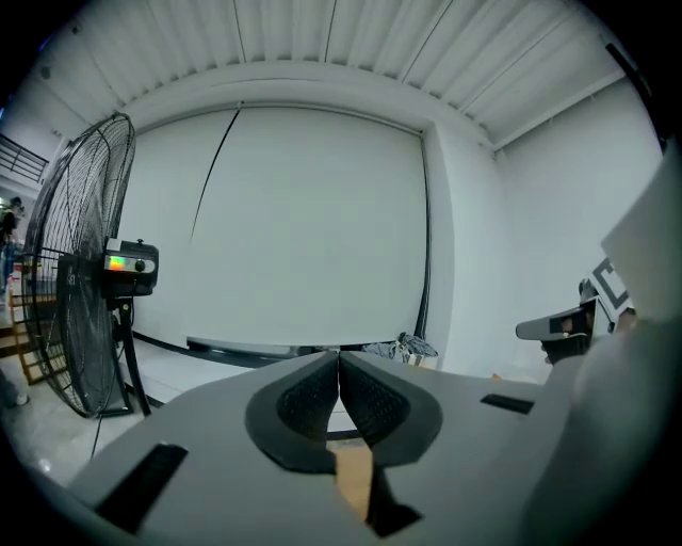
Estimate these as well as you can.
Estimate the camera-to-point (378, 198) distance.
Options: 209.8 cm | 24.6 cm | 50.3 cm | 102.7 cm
102.7 cm
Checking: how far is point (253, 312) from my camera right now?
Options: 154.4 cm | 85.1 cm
85.1 cm
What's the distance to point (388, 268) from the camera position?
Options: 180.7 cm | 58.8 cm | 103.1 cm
103.1 cm
